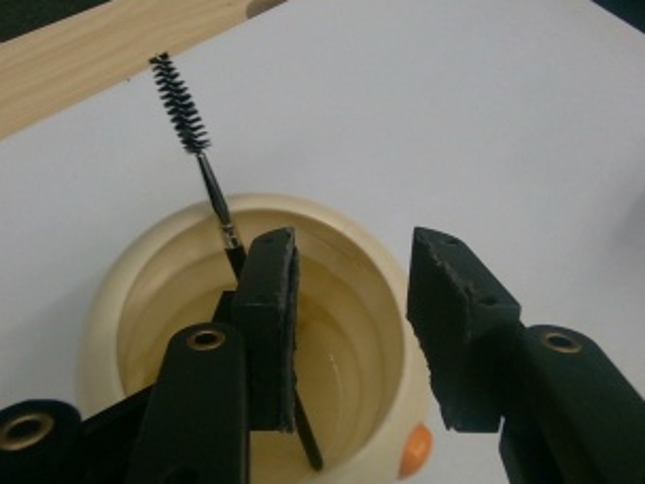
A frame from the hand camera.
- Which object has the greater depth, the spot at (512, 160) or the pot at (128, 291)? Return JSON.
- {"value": "spot at (512, 160)"}
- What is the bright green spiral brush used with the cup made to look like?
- The spiral brush isn't bright green; its bristles are black.
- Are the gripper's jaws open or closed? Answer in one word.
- Open
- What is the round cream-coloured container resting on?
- A white surface
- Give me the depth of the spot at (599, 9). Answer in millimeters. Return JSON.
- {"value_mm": 426}
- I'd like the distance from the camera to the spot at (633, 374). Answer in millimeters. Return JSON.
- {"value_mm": 253}
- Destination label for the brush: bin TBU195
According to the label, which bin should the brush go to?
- Bin TBU195
